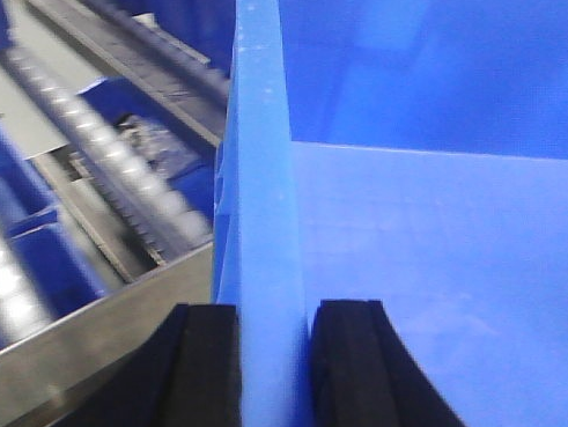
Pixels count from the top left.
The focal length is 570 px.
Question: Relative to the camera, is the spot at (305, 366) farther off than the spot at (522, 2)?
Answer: nope

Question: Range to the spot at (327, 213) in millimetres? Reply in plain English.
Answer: Around 340mm.

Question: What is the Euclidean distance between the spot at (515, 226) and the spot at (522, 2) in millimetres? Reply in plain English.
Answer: Roughly 131mm in a straight line.

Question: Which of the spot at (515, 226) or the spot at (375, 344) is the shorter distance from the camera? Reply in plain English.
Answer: The spot at (375, 344) is nearer.

